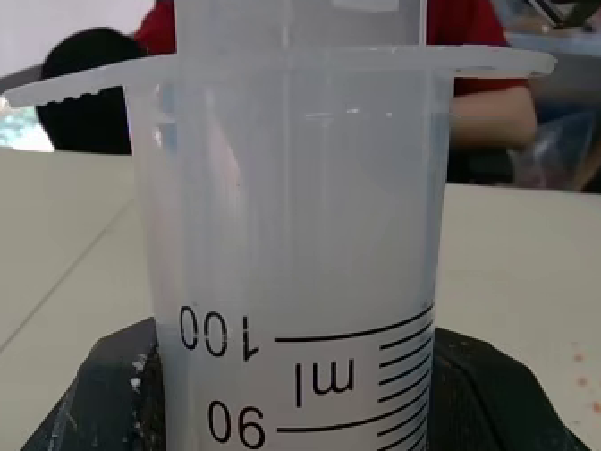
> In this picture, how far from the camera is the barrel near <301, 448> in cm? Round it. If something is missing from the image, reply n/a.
7
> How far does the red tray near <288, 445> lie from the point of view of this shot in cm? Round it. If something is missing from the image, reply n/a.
n/a
